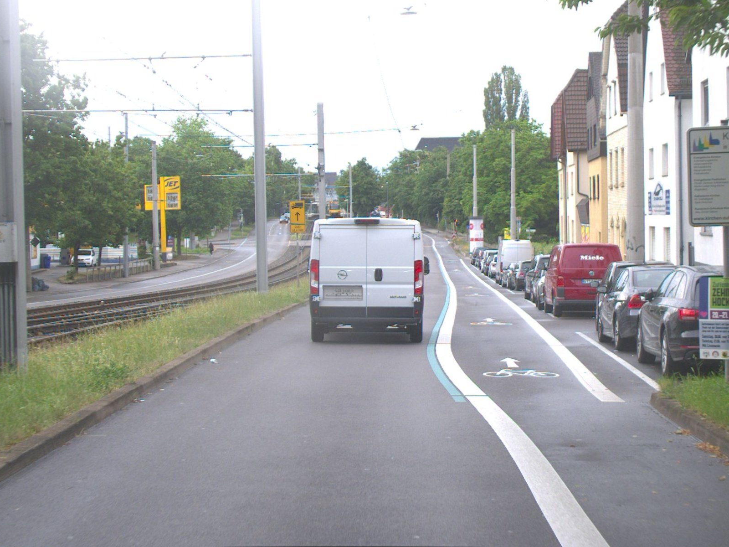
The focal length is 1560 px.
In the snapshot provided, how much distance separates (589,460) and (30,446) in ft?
13.9

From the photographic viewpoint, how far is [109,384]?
51.5ft

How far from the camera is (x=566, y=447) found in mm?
12946

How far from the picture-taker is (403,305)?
26.9 metres

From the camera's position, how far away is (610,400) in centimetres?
1731

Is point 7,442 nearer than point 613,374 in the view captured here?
Yes

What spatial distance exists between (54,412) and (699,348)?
8.81m

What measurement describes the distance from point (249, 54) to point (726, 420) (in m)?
33.7

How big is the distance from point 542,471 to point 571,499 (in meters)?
1.33

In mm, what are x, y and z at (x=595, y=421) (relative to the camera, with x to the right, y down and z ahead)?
(2231, 1422, 15100)

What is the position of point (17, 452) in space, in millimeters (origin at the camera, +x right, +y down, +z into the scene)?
(-2468, 1269, 11077)

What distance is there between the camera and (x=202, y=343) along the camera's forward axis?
24.2 metres

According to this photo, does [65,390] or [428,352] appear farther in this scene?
[428,352]

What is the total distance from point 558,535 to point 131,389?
8.26m

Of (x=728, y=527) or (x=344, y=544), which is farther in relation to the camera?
(x=728, y=527)

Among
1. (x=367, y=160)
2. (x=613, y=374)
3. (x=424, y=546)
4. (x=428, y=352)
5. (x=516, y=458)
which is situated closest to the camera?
(x=424, y=546)

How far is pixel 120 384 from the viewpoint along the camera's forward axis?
16.0 metres

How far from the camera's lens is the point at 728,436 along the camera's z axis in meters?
12.6

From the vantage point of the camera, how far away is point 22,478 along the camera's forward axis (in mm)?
10356

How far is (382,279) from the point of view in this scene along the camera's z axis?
1057 inches

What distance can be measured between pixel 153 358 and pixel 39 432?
7.79 metres

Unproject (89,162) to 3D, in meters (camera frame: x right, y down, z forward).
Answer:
(-14.01, -5.62, 79.36)

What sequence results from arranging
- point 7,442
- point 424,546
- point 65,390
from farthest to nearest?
1. point 65,390
2. point 7,442
3. point 424,546
